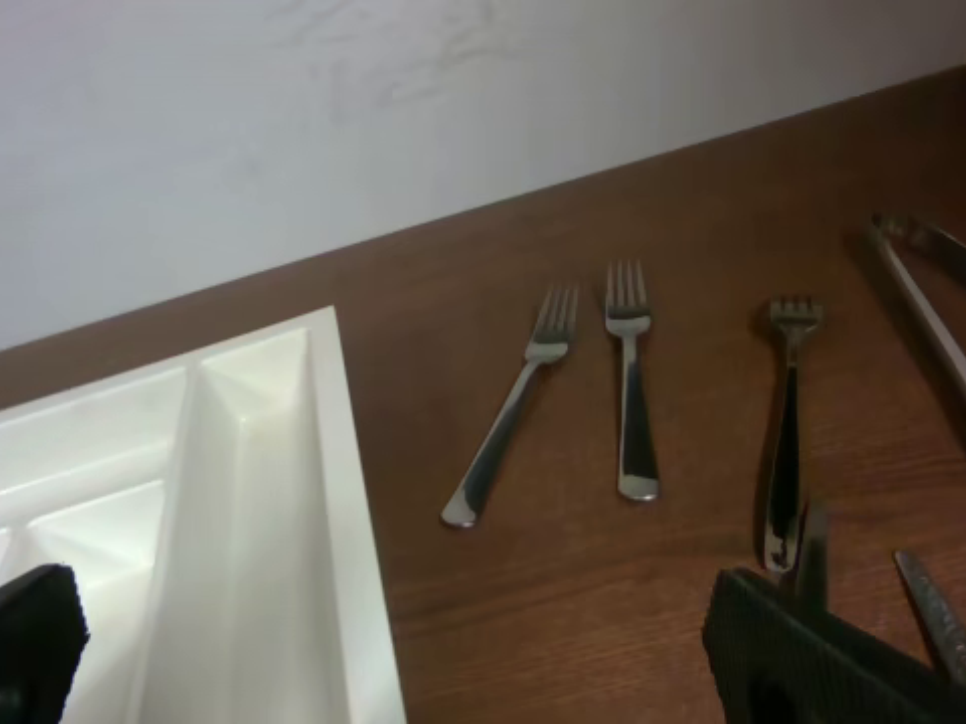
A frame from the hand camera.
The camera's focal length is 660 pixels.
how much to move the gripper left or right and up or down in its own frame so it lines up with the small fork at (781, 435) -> It's 182 mm right and 86 mm down in the gripper's frame.
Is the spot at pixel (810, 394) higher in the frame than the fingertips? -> Yes.
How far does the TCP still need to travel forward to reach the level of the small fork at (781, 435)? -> Around 189 mm to go.
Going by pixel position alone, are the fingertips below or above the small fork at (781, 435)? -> The fingertips appear below the small fork at (781, 435) in the shot.
